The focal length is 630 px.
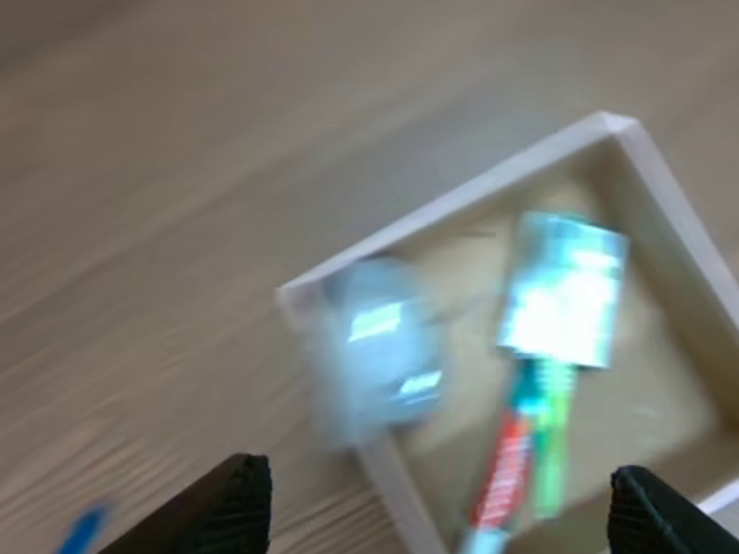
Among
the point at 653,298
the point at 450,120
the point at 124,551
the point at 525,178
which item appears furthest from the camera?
the point at 450,120

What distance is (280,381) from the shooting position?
41.3 cm

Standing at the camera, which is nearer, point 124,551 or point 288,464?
point 124,551

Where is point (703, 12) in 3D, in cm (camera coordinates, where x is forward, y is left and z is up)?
(40.4, -23.0, 18.2)

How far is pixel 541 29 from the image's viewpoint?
1.370 feet

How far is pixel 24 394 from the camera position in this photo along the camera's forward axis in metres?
0.43

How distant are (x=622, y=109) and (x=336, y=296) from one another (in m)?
0.24

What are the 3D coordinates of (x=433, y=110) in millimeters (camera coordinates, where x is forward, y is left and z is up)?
(420, -44, 112)

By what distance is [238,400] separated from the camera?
0.41 m

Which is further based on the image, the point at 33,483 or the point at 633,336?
the point at 33,483

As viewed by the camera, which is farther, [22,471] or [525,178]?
[22,471]

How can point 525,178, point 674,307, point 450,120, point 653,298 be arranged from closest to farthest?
point 525,178
point 674,307
point 653,298
point 450,120

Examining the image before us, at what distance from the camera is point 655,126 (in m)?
0.40

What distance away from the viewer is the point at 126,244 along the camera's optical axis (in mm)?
439

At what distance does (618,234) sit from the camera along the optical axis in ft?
1.28

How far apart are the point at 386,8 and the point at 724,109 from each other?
24.1 centimetres

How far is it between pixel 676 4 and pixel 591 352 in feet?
0.82

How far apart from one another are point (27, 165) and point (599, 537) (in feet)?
1.43

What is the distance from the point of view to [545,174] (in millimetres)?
335

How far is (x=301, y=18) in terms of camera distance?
44.2cm

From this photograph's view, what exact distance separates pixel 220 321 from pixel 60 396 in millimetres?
114

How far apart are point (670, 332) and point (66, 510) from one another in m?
0.40

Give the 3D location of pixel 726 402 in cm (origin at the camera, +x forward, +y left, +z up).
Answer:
(35.2, -21.2, -7.5)
